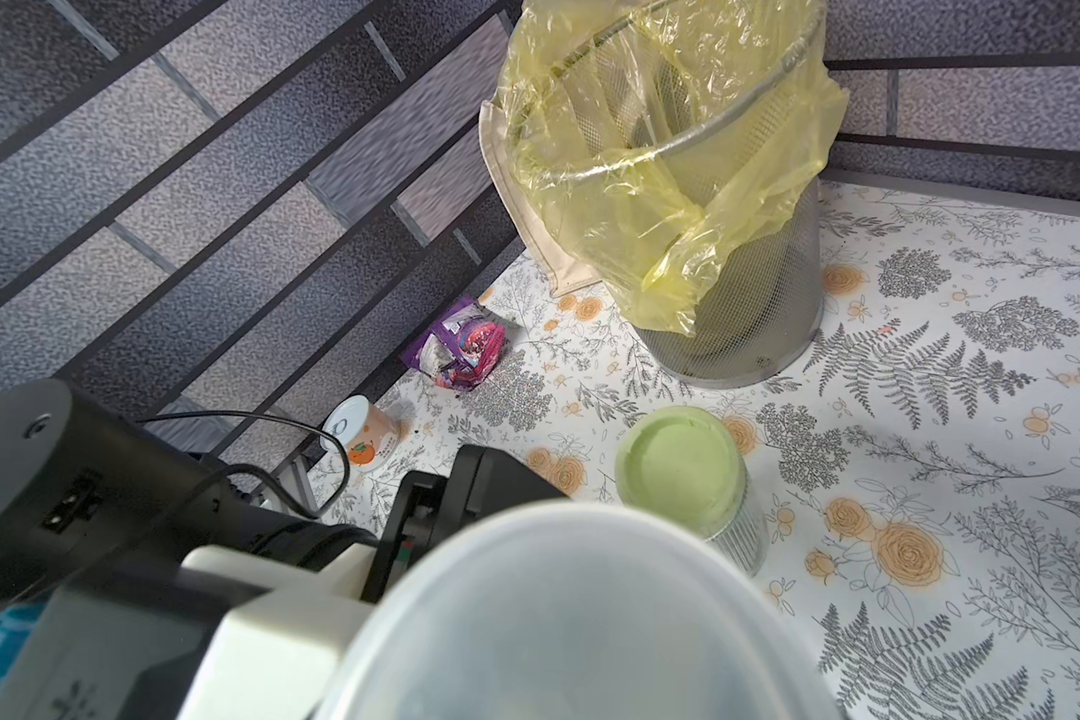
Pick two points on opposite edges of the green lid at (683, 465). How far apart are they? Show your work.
Actual span ≈ 8.0 cm
Opposite edges: (623, 438), (744, 493)
Span in the image = √((744 - 623)² + (493 - 438)²) = 133 px
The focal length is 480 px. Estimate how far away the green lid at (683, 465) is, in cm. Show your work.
Depth = focal length × actual span / span in the image = 480 × 8.0 / 133 = 28.9 cm
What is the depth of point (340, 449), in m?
0.564
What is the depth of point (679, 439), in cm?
31.3
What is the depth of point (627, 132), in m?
0.483
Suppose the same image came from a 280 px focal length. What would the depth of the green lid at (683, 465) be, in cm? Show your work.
Depth = focal length × actual span / span in the image = 280 × 8.0 / 133 = 16.8 cm
